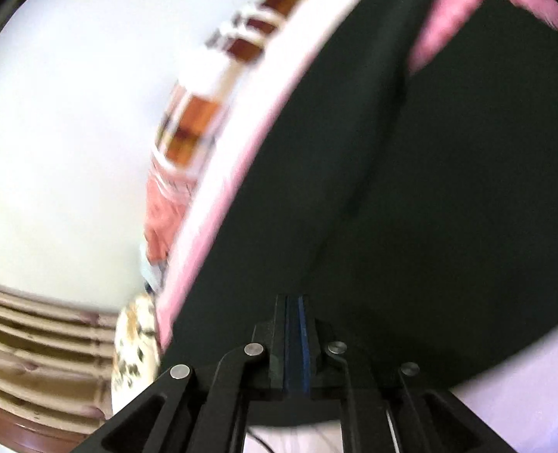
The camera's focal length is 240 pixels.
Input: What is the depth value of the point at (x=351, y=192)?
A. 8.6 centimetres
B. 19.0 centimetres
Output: B.
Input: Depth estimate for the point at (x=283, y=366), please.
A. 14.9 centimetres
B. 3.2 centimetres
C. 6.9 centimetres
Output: C.
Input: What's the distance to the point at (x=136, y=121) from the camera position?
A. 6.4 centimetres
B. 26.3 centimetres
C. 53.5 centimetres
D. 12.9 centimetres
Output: C.
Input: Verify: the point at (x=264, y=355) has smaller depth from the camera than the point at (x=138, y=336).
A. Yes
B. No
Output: A.
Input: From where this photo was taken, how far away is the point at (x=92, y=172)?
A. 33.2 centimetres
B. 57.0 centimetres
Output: B.
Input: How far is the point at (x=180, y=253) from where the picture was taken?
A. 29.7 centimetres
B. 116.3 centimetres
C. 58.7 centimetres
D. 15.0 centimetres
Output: C.
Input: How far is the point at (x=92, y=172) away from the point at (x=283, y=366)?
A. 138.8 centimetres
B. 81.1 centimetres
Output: B.
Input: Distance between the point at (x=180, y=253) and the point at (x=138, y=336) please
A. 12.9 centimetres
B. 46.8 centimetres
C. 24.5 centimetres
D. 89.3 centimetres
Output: B.
